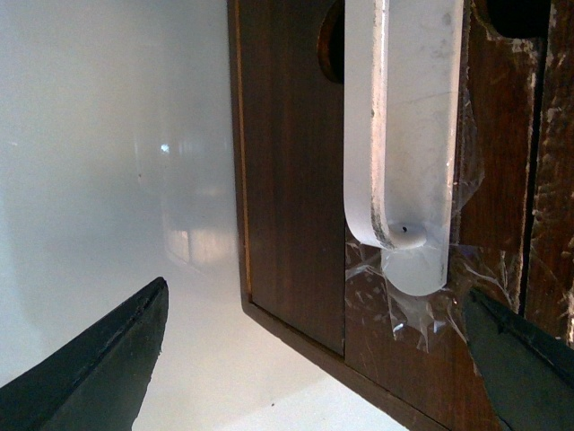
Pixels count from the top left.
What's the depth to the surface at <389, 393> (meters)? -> Depth: 0.165 meters.
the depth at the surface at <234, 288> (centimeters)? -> Depth: 30.3 centimeters.
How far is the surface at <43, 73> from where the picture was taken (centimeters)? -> 21.4 centimeters.
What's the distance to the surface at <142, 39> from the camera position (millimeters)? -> I'd estimate 244 millimeters.
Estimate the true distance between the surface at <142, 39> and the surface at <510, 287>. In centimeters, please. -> About 26.1 centimeters, straight-line.
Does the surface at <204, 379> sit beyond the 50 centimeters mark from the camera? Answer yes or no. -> no
